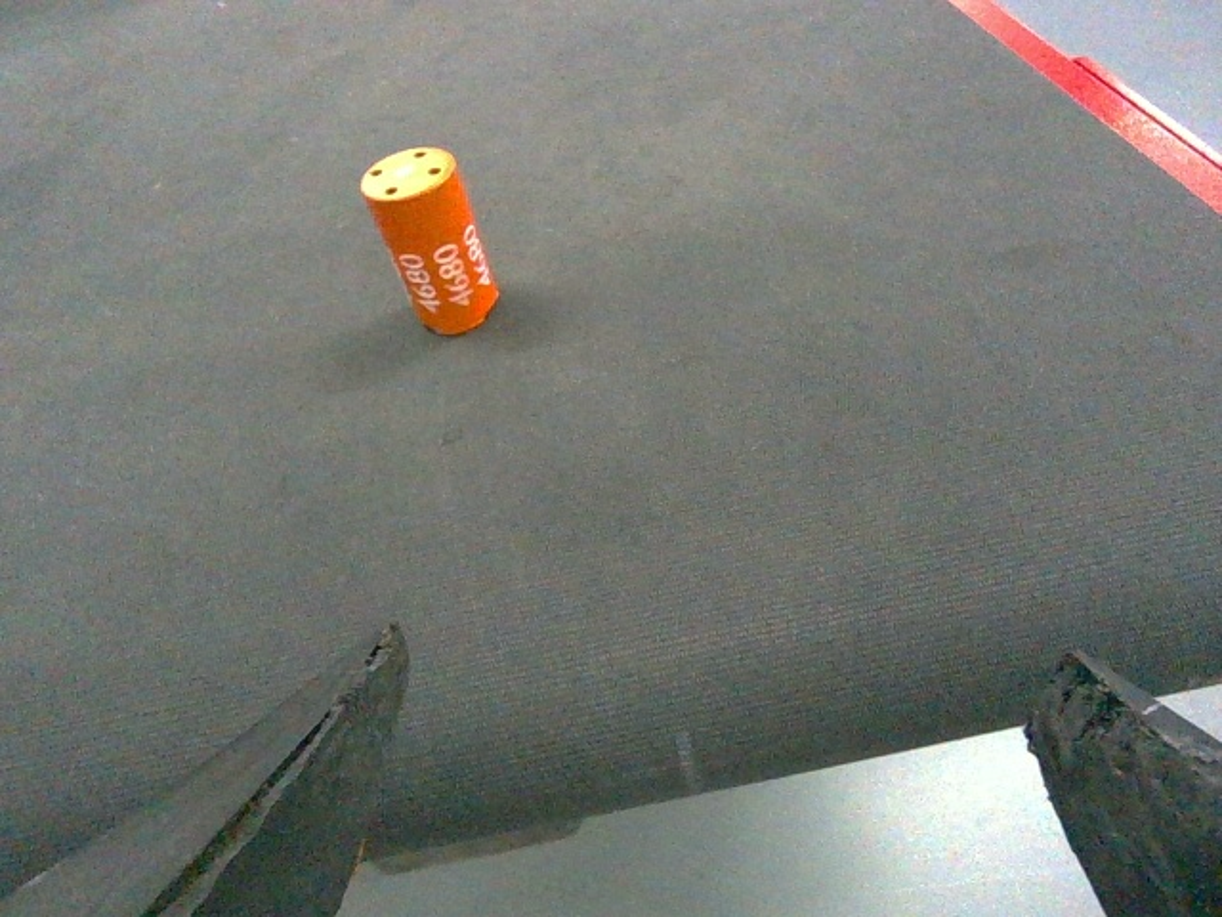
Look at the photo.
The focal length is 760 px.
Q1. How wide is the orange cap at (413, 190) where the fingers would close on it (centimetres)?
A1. 4.1 centimetres

